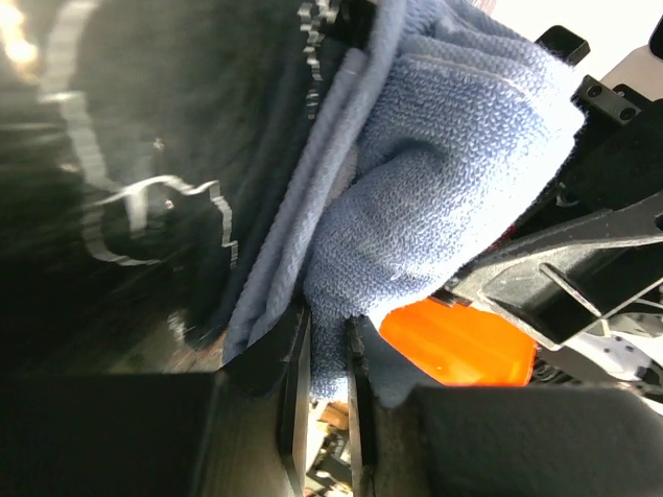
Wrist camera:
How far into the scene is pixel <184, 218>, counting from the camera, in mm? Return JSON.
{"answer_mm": 74}

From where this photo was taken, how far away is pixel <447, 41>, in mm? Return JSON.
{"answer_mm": 112}

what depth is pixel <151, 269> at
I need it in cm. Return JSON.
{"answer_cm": 7}

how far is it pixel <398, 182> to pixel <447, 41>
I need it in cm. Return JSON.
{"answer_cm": 4}

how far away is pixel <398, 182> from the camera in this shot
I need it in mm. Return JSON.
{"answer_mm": 114}

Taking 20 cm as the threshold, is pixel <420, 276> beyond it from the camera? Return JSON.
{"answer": false}

